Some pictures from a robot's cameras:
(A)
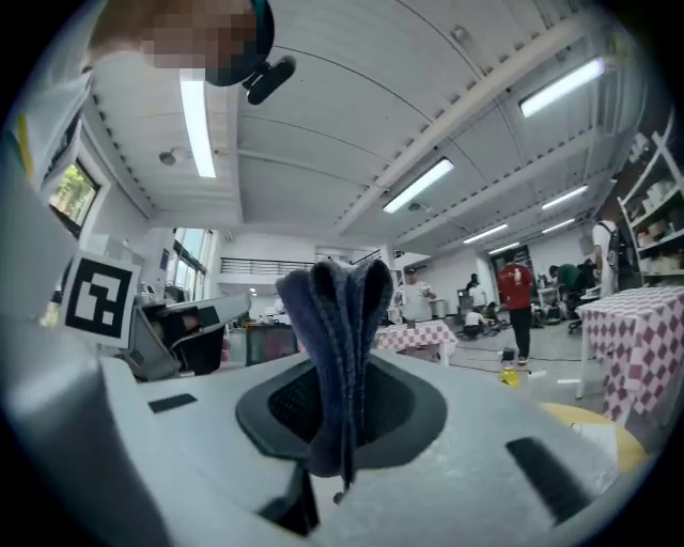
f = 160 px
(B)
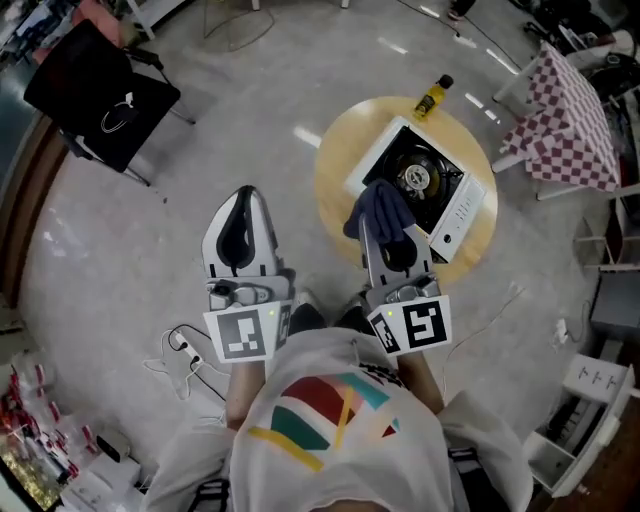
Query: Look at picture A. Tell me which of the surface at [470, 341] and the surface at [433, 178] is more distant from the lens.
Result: the surface at [470, 341]
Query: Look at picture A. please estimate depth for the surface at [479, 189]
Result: 2.33m
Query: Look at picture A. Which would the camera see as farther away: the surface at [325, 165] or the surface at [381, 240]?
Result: the surface at [381, 240]
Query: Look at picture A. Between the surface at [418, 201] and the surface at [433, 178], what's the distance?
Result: 1.09m
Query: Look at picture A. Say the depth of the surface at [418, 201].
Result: 2.78m
